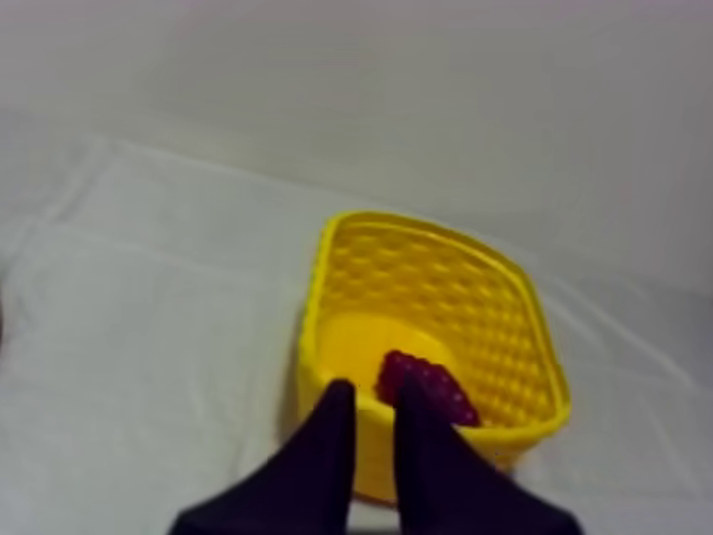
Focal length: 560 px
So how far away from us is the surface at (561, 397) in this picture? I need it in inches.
Around 13.1 in.
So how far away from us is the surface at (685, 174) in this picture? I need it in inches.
Around 25.4 in.
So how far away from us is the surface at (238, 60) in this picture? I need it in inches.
Around 23.1 in.
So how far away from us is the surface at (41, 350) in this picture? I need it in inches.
Around 14.3 in.
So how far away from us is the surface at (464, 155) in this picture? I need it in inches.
Around 25.3 in.
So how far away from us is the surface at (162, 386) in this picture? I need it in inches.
Around 14.9 in.
